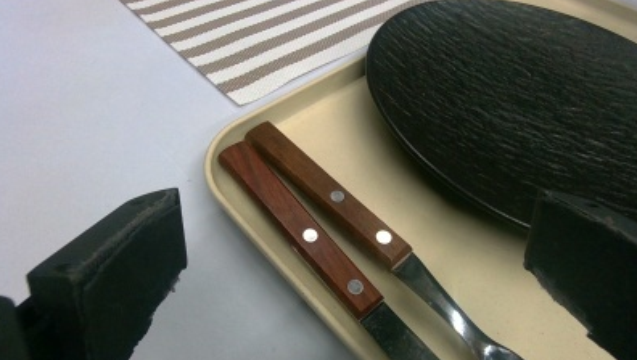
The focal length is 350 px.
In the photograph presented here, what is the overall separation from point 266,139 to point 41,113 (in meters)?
0.130

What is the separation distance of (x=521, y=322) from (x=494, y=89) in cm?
13.8

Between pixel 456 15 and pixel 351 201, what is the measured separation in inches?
7.14

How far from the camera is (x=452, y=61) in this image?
0.224 m

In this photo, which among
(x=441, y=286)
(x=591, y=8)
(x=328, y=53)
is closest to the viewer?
(x=441, y=286)

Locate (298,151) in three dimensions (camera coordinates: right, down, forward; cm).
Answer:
(-1.0, -1.4, 16.8)

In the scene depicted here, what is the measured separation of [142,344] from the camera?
129 millimetres

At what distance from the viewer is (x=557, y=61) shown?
0.235 m

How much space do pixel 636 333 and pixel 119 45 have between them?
28.5 cm

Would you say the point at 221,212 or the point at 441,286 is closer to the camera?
the point at 441,286

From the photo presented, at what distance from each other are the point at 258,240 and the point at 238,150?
49 millimetres

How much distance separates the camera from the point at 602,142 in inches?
7.56

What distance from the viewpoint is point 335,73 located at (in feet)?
0.688

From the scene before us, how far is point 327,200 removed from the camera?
0.494 feet

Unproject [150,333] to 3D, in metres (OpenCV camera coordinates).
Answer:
(-0.063, 0.058, 0.131)

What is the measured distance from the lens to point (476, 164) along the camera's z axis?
0.168 metres

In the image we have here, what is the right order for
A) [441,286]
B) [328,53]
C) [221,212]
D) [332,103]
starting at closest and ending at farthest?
1. [441,286]
2. [221,212]
3. [332,103]
4. [328,53]

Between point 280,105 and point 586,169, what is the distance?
6.45 inches

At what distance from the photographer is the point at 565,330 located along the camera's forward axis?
13.9 centimetres

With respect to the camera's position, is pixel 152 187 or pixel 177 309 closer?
pixel 177 309

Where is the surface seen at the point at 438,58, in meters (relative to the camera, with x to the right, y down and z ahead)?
(0.077, -0.078, 0.223)

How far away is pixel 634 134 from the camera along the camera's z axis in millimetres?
196

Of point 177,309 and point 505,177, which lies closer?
point 177,309
